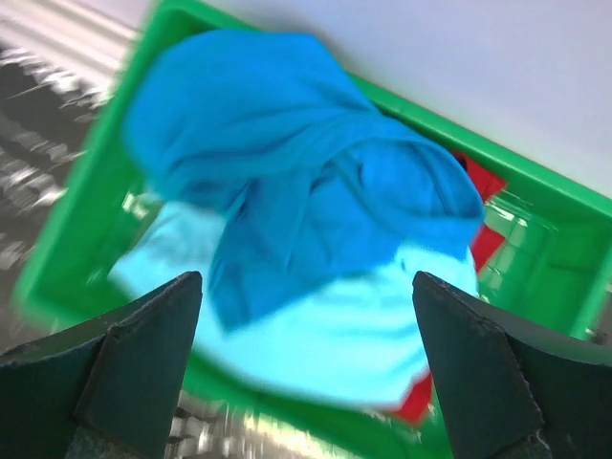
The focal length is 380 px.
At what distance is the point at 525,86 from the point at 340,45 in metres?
0.113

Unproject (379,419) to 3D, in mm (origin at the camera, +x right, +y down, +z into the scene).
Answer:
(57, 151, 303)

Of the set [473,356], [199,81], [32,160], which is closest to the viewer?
[473,356]

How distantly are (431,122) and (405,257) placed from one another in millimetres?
95

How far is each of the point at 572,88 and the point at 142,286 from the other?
0.296 m

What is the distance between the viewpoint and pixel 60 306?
0.854 feet

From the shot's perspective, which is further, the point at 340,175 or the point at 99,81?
the point at 99,81

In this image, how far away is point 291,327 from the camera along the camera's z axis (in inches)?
9.93

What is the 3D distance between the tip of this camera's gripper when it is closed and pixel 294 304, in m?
0.105

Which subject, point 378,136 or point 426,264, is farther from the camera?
point 426,264

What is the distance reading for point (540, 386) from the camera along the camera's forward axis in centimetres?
6.8

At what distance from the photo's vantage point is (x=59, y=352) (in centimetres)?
7.2

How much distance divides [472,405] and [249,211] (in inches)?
6.91

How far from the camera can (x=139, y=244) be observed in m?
0.290

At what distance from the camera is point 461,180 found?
25.1 centimetres

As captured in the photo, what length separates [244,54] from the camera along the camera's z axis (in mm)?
217

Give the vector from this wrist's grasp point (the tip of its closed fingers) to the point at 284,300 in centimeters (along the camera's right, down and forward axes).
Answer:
(-1.5, 2.5, 10.0)

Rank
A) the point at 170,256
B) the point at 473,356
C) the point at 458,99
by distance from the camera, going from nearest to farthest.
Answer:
the point at 473,356, the point at 458,99, the point at 170,256

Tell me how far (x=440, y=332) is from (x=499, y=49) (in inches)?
5.97

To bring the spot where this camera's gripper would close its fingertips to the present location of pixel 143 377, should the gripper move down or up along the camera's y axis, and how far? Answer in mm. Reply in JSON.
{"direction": "down", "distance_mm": 19}

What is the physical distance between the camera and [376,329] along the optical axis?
0.257 metres

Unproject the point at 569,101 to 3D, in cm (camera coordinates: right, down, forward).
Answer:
(13.9, -7.1, 19.9)

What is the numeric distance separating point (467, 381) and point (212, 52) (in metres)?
0.221

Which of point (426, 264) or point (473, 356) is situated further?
point (426, 264)

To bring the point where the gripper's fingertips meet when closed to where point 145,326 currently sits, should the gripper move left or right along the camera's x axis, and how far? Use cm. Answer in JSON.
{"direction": "left", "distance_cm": 4.2}

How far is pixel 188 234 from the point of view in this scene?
0.269 meters

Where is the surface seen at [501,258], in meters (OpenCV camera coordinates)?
(0.164, 0.021, 0.318)
